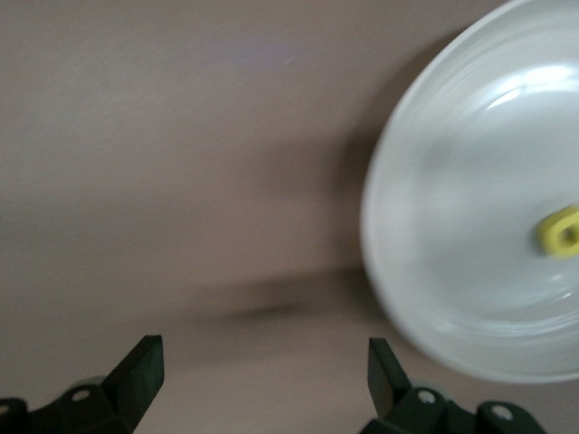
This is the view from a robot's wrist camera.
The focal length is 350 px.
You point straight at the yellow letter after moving 15.7 centimeters to the right and 5.0 centimeters up.
